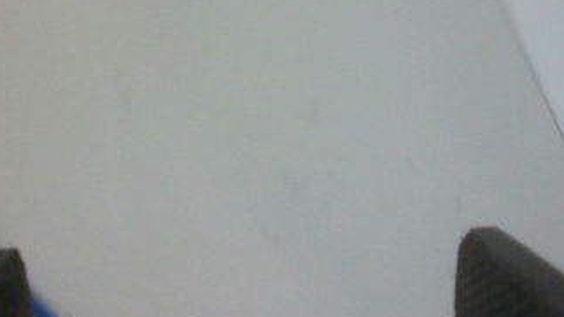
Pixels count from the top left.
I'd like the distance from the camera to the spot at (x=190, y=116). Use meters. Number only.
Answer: 0.395
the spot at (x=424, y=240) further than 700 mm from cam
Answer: No
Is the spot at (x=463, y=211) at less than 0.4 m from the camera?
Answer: No
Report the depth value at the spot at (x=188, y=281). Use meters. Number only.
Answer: 0.419
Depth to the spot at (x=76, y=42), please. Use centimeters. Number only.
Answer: 34.7
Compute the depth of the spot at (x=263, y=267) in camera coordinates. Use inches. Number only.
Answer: 17.7
